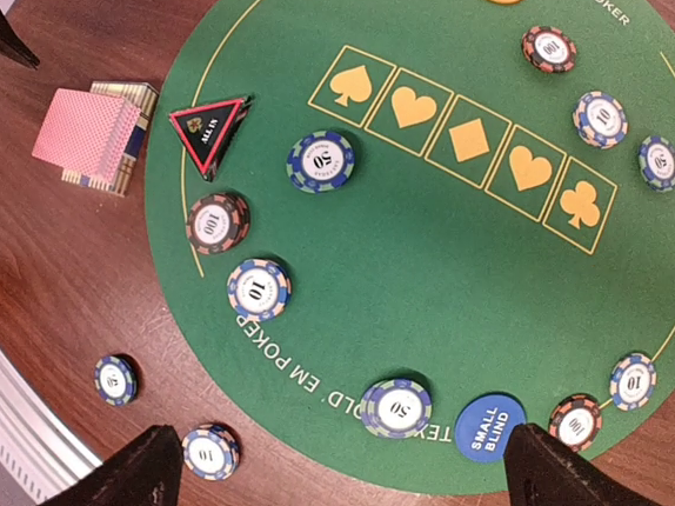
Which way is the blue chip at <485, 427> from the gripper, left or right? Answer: right
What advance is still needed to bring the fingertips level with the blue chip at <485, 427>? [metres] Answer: about 0.099 m
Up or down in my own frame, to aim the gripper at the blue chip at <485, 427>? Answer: down
